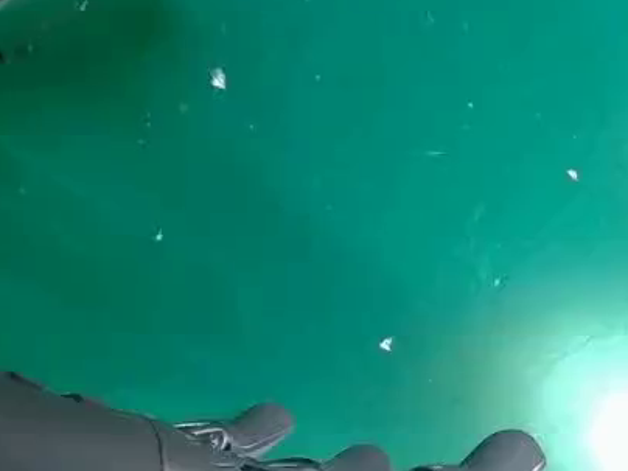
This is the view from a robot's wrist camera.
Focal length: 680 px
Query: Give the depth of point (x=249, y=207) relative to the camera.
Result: 17.5 centimetres
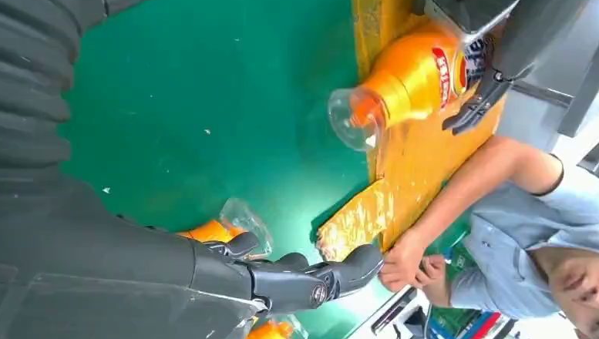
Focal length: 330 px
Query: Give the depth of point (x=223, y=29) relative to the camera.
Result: 23.5 centimetres
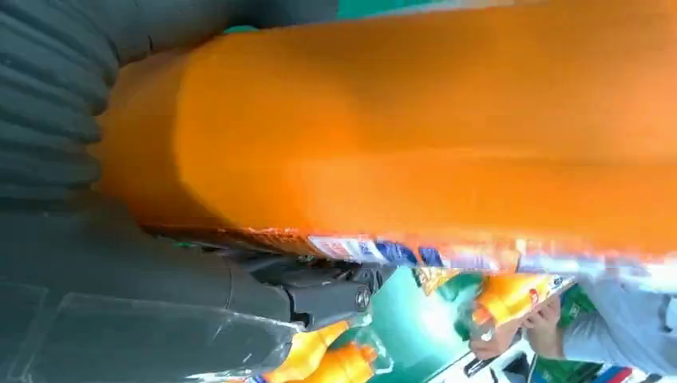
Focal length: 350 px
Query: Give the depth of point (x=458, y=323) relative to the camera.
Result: 61.4 centimetres
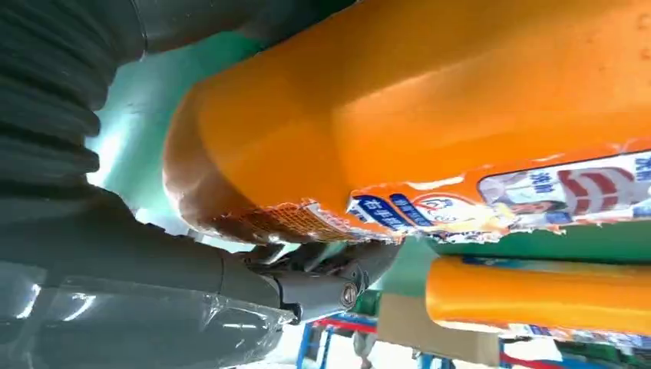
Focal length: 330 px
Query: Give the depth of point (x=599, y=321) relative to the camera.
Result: 25.3 centimetres
